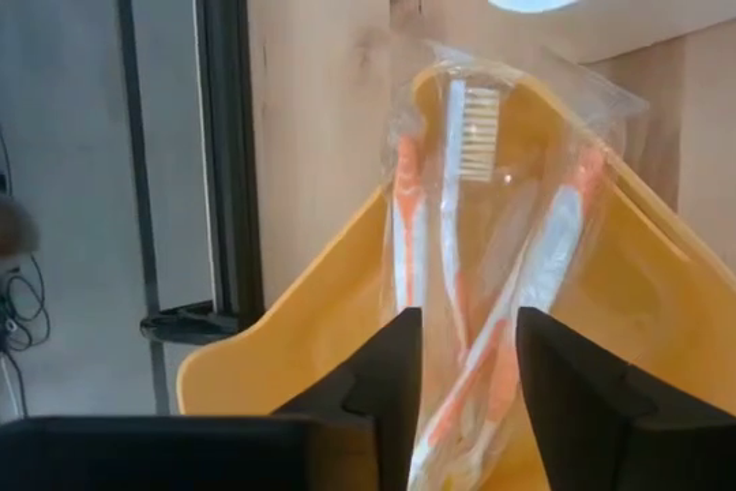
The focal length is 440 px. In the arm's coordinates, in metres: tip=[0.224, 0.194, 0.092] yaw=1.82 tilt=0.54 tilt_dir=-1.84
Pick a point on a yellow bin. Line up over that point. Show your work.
Yellow bin: pixel (270, 340)
Going straight down, the gripper lands at: (562, 273)
Error right in the image ≈ -0.120 m
Error up in the image ≈ -0.031 m
Image right, in the arm's axes = (cos(yaw), sin(yaw)) = (cos(1.82), sin(1.82)) = (-0.247, 0.969)
Image up, in the arm's axes = (-sin(yaw), cos(yaw)) = (-0.969, -0.247)
Move = error right × image right + error up × image up = -0.120 × (-0.247, 0.969) + (-0.031) × (-0.969, -0.247) = (0.060, -0.109) m
New position = tip + move = (0.224, 0.194) + (0.060, -0.109) = (0.284, 0.085) m
Distance to move = √(0.060² + (-0.109)²) = 0.124 m
Lined up already (within 0.02 m)? 0.124 ≥ 0.02, so no
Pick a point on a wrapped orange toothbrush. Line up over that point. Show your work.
Wrapped orange toothbrush: pixel (451, 246)
Going straight down, the gripper lands at: (562, 273)
Error right in the image ≈ -0.019 m
Error up in the image ≈ 0.017 m
Image right, in the arm's axes = (cos(yaw), sin(yaw)) = (cos(1.82), sin(1.82)) = (-0.247, 0.969)
Image up, in the arm's axes = (-sin(yaw), cos(yaw)) = (-0.969, -0.247)
Move = error right × image right + error up × image up = -0.019 × (-0.247, 0.969) + 0.017 × (-0.969, -0.247) = (-0.012, -0.023) m
New position = tip + move = (0.224, 0.194) + (-0.012, -0.023) = (0.212, 0.171) m
Distance to move = √((-0.012)² + (-0.023)²) = 0.026 m
Lined up already (within 0.02 m)? 0.026 ≥ 0.02, so no
